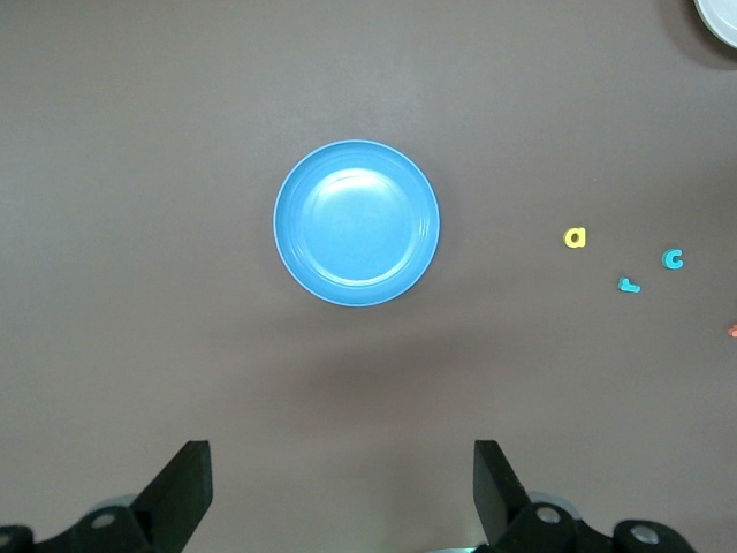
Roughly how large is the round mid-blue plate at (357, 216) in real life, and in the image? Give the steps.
Physical span ≈ 19.7 cm
Opposite edges: (356, 139), (356, 305)
Span in the image = 305 − 139 = 166 px
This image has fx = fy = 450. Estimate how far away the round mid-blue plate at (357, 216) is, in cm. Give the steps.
Depth = focal length × physical span / span in the image = 450 × 19.7 / 166 = 53.4 cm
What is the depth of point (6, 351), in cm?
58.7
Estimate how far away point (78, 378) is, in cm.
59.4
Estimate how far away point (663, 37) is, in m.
0.51
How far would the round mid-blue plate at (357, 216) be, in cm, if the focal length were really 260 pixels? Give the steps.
Depth = focal length × physical span / span in the image = 260 × 19.7 / 166 = 30.9 cm
